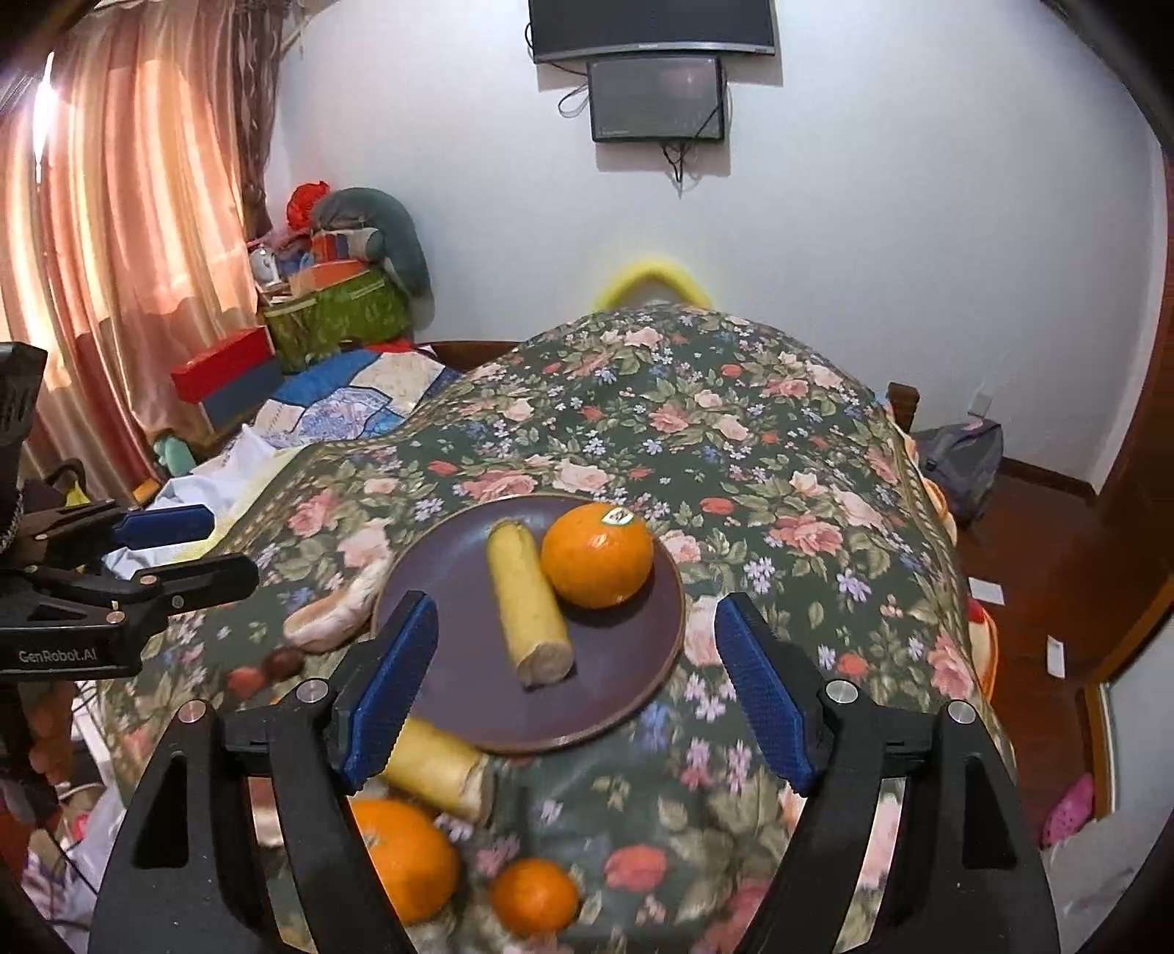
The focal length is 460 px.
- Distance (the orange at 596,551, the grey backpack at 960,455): 133 centimeters
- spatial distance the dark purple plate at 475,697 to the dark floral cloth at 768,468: 32 centimeters
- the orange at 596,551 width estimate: 6 centimeters
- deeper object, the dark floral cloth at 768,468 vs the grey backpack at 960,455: The grey backpack
